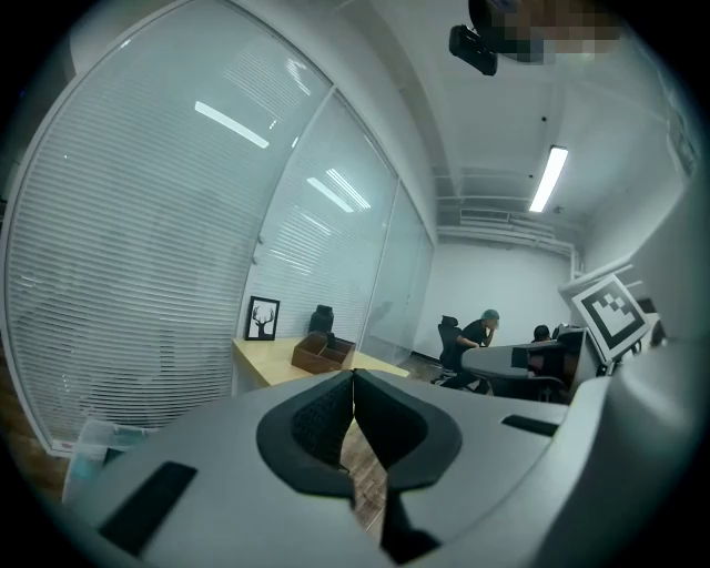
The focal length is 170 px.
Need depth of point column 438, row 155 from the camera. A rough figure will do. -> 215 cm
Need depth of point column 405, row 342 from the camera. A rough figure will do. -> 277 cm
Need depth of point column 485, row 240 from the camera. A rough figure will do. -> 292 cm
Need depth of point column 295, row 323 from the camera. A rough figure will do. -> 95 cm
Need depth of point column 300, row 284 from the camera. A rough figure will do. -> 94 cm
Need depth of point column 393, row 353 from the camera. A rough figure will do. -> 237 cm
